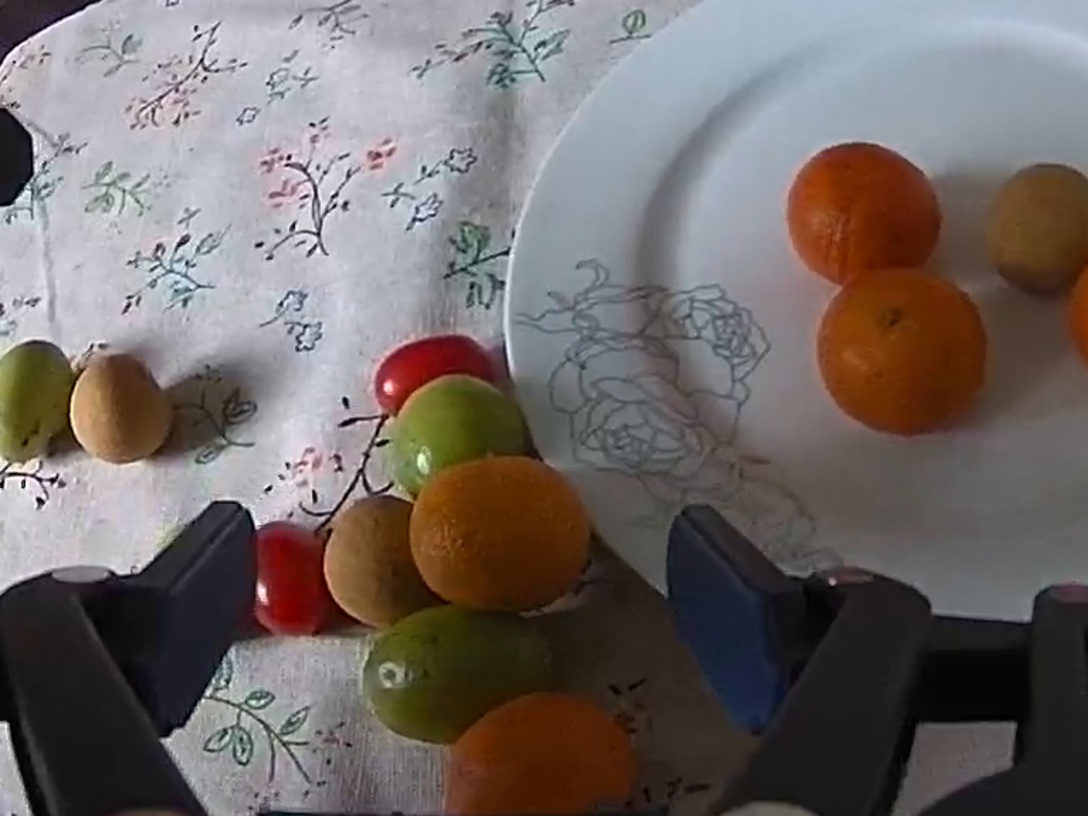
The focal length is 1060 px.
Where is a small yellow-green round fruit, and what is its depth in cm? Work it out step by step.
Pixel: (119, 415)
Endpoints: (121, 355), (121, 463)
Size in pixels = 463 − 355 = 108 px
Real size ≈ 2.9 cm
Distance = focal length × real size / size in pixels = 1060 × 2.9 / 108 = 28.5 cm
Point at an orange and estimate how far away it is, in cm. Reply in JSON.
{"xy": [900, 338], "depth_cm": 18.4}
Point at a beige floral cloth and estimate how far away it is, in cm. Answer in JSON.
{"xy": [294, 146], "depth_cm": 34.8}
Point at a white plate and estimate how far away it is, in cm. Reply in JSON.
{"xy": [664, 305], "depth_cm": 24.2}
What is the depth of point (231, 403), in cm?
28.5
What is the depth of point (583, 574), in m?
0.213
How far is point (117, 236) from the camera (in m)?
0.356
